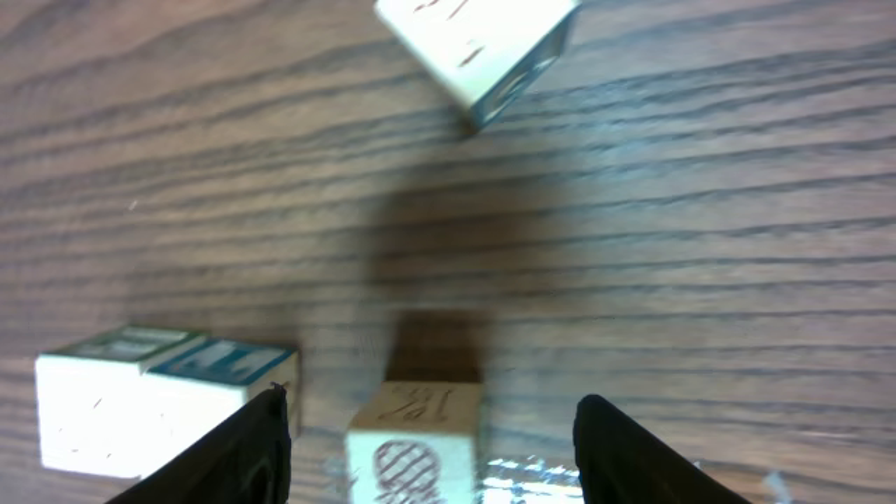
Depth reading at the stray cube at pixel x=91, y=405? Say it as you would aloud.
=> twelve centimetres
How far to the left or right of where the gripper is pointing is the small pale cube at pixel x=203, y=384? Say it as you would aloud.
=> left by six centimetres
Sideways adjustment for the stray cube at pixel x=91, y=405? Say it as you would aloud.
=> left by nine centimetres
